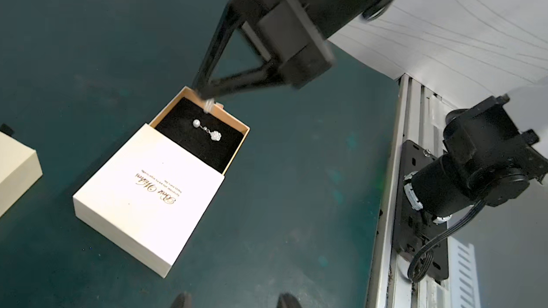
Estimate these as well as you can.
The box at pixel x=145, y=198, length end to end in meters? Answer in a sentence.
The physical length of the box at pixel x=145, y=198 comes to roughly 0.156 m.

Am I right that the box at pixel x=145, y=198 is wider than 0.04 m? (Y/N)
Y.

